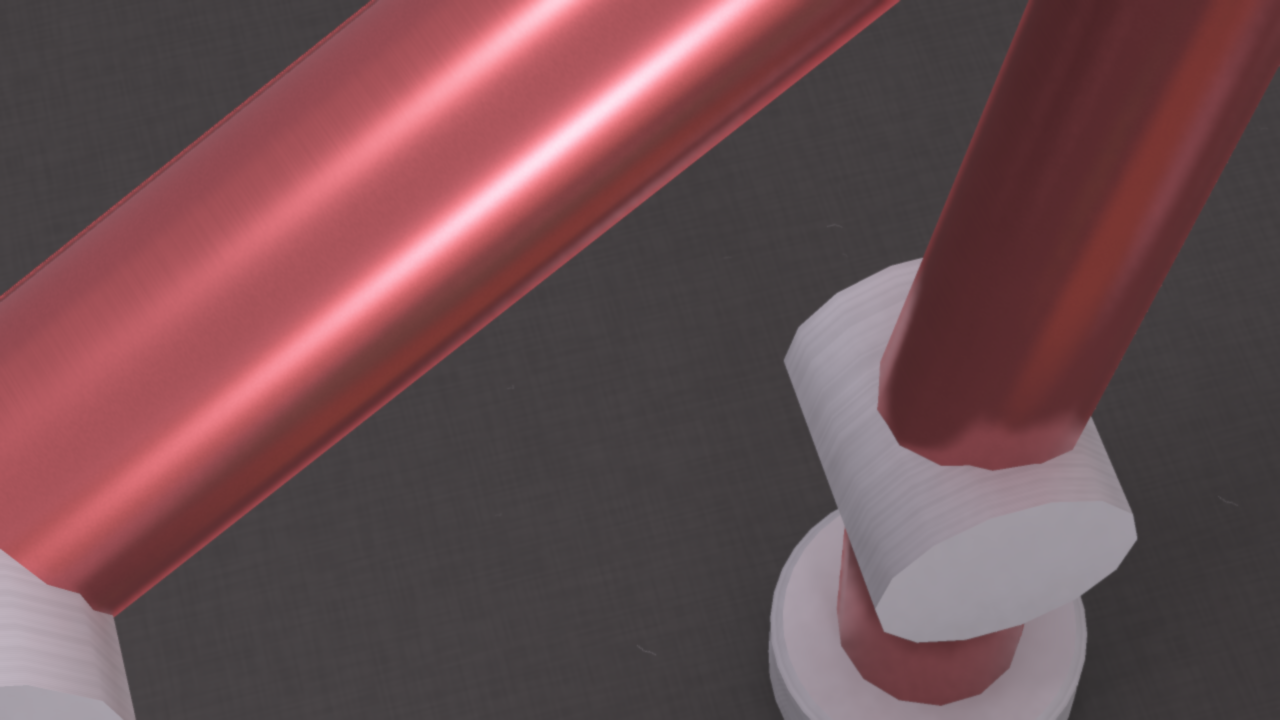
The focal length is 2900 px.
The range from the camera to point <672, 188> is 109.4 cm.
Seen from the camera, point <626, 111> lies at a depth of 52.3 cm.
In this image, the depth of point <1063, 688> is roughly 95.0 cm.
Relative to the camera, point <264, 7> sits at a depth of 114.1 cm.
A straight line from point <1063, 688> to point <209, 550> would be 30.1 cm long.
From the lens, point <1221, 499> is about 102.3 cm away.
The photo places point <318, 463> at a depth of 103.6 cm.
The depth of point <209, 550> is 101.9 cm.
